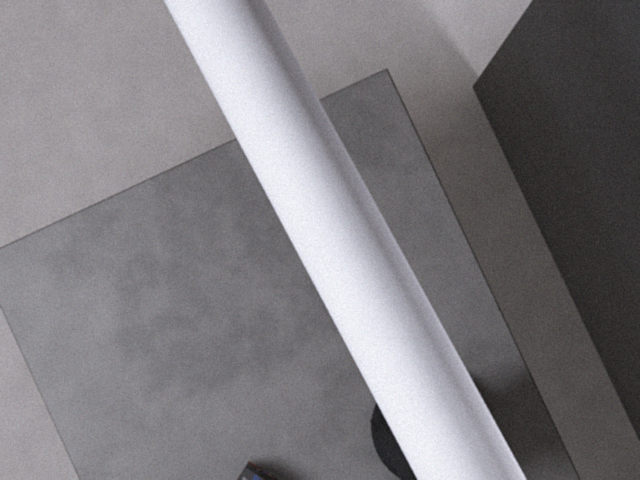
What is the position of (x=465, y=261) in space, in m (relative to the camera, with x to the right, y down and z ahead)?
(0.167, 0.025, 1.836)

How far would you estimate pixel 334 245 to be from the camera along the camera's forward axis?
129.3 centimetres

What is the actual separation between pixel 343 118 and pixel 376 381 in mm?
615

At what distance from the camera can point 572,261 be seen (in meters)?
2.526

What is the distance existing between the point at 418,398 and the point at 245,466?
0.588 m

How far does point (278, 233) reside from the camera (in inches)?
72.35

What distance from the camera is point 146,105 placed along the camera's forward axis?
2720 millimetres

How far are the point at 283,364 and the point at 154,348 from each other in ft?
0.489

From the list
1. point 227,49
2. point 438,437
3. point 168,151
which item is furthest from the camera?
point 168,151

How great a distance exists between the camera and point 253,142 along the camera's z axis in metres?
1.330

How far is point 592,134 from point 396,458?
54.1cm

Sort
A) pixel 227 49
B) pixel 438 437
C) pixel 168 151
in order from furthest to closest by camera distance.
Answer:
pixel 168 151 > pixel 227 49 > pixel 438 437

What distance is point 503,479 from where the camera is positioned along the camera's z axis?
1.248 m

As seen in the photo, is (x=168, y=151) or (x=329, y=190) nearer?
(x=329, y=190)

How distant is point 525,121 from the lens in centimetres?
236.5

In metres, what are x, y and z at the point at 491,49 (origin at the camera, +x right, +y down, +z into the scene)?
(0.292, -0.325, 2.723)

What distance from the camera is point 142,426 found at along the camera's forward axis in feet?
6.003

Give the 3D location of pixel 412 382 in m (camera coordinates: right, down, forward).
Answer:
(0.073, 0.113, 1.264)

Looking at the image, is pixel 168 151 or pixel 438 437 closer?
pixel 438 437

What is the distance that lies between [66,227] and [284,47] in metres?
0.573

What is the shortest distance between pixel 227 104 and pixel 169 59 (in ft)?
4.606

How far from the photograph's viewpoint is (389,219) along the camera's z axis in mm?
1838
